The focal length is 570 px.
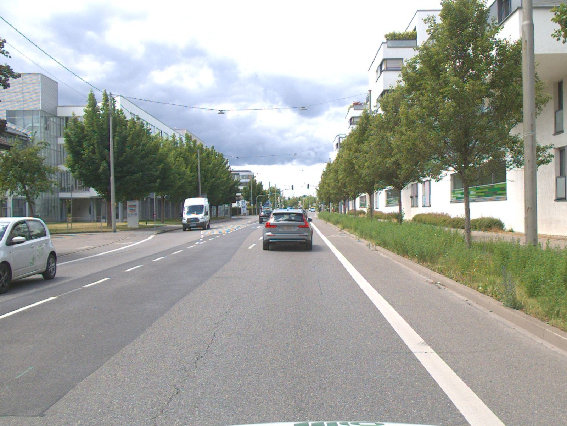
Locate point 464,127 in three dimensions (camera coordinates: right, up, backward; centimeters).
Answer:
(501, 225, -1566)

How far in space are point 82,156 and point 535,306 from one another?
150 feet

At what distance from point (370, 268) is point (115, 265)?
25.7ft

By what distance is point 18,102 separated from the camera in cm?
7628

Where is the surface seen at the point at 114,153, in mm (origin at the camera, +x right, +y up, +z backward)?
(-13654, 4582, -46969)

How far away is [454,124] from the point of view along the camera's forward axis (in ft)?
54.0

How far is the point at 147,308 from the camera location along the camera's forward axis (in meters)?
8.87

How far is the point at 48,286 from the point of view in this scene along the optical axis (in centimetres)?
1258

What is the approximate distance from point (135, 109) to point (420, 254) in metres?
71.3

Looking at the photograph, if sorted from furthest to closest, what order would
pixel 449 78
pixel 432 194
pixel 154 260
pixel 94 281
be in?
pixel 432 194 > pixel 154 260 > pixel 449 78 > pixel 94 281

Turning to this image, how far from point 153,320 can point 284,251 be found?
42.2 ft

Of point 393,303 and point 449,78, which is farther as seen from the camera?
point 449,78

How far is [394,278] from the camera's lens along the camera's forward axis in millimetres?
12817

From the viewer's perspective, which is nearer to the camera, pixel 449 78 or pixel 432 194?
pixel 449 78

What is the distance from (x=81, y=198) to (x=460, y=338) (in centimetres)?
8047

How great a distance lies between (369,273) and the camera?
44.9 feet

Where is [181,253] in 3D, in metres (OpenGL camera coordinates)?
(-3.72, -1.41, -21.24)

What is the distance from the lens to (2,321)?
27.5ft

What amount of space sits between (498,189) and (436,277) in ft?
77.6

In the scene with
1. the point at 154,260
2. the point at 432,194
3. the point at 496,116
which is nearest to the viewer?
the point at 496,116

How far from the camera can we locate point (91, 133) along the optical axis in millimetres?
46998

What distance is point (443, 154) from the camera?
54.2 feet

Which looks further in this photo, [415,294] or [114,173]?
[114,173]
